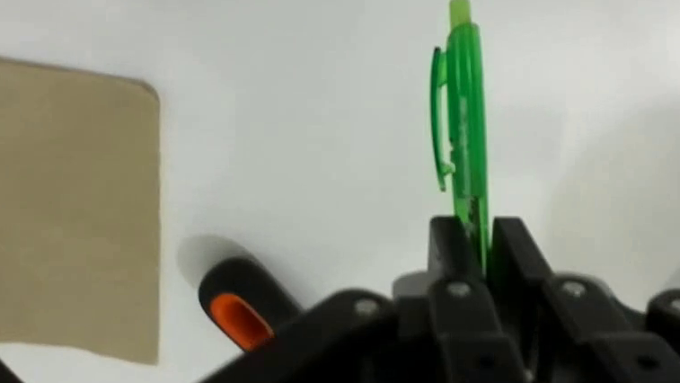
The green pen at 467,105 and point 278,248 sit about 7.2 inches from each other.
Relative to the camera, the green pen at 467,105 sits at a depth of 6.3 inches.
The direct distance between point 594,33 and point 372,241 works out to 5.3 inches.
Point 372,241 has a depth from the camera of 12.5 inches.
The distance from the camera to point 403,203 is 12.1 inches.
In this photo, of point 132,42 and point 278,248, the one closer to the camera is point 132,42.
